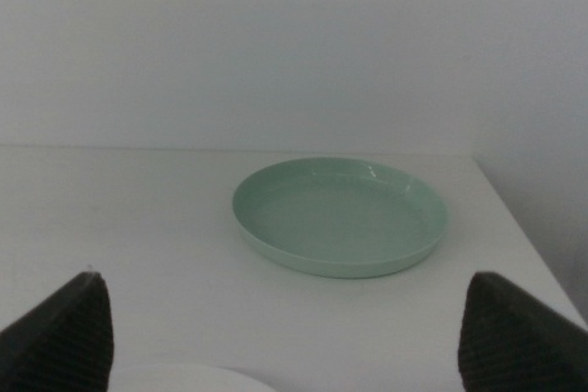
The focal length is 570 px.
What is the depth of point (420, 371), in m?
0.358
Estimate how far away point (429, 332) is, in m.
0.390
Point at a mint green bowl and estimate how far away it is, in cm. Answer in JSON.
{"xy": [340, 215], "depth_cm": 51.2}
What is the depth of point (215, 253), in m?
0.459
